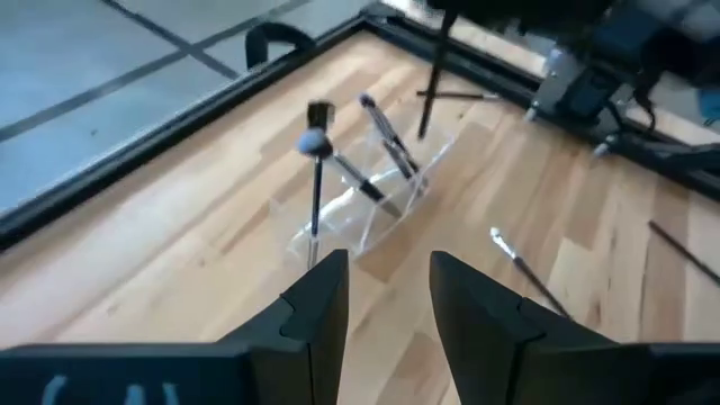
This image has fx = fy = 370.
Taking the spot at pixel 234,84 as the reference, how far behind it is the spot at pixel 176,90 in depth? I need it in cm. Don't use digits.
One hundred thirty centimetres.
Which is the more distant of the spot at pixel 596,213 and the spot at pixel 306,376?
The spot at pixel 596,213.
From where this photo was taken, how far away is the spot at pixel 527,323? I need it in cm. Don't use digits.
Six centimetres.
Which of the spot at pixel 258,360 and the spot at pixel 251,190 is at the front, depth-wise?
The spot at pixel 258,360.
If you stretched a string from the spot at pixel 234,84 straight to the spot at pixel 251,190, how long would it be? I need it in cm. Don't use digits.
Sixteen centimetres.
